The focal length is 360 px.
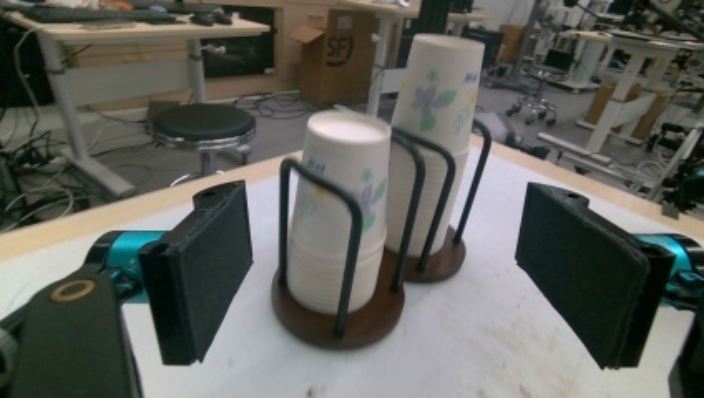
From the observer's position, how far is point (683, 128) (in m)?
2.807

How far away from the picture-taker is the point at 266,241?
0.349 metres

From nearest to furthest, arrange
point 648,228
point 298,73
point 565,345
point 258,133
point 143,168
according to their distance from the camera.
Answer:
point 565,345 → point 648,228 → point 143,168 → point 258,133 → point 298,73

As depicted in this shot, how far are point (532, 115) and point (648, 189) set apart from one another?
1.337m

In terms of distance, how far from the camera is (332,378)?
23.8 centimetres

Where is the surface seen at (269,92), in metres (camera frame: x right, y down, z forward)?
(-0.648, -0.842, 2.831)

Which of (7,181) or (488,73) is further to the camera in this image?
(488,73)

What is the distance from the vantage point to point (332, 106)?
2696 millimetres

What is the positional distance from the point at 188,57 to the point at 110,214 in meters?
1.628

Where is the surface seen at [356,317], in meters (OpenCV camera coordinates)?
(0.003, 0.089, 0.269)

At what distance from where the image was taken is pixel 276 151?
78.26 inches

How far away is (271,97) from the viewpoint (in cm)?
276.6

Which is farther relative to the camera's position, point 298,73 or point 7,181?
point 298,73

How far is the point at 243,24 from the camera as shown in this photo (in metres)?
1.518

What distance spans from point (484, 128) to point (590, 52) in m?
5.269

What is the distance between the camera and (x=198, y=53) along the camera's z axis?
1.732 m

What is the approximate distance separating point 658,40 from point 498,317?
4.921 ft

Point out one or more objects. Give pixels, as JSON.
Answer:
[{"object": "holder", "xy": [347, 317]}]
